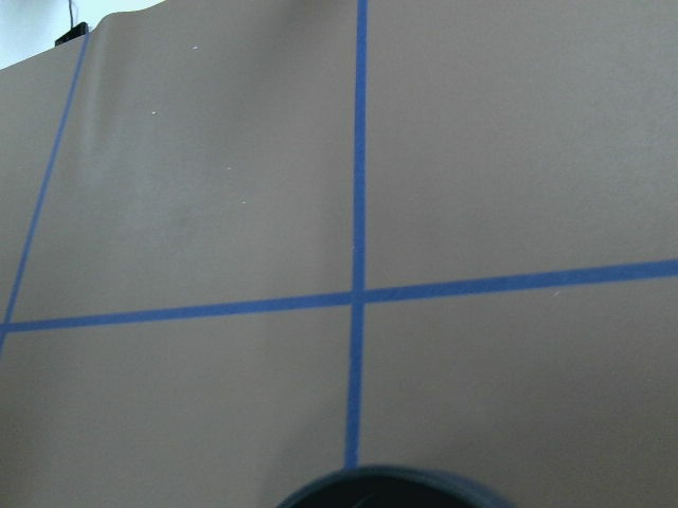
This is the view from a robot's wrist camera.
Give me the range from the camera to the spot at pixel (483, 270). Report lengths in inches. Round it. 13 inches
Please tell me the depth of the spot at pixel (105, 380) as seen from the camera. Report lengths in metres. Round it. 0.44 metres
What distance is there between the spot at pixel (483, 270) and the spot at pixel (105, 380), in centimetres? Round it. 34 centimetres
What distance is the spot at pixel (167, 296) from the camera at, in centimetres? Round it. 44 centimetres
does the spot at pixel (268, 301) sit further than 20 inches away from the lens no
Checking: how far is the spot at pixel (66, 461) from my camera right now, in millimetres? 425 millimetres
